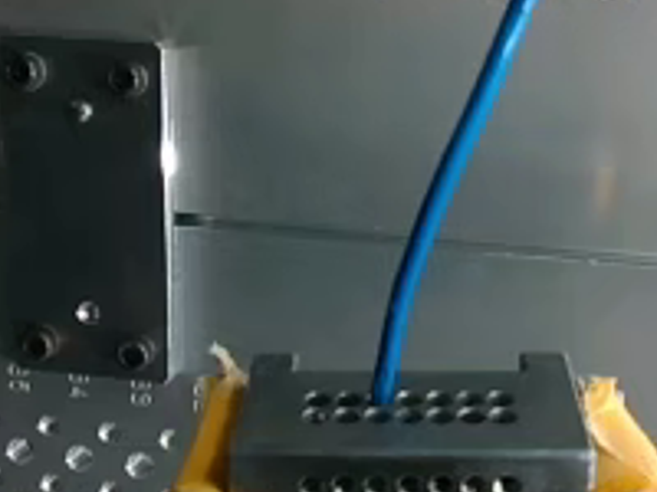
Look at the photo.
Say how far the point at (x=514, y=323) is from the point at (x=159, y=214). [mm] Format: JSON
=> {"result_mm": 106}
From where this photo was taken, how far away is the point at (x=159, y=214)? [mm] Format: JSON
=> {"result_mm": 288}
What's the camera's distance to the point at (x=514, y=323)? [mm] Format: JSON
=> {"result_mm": 273}
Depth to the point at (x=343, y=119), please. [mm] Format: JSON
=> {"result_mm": 272}
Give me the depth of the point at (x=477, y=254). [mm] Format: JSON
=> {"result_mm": 271}
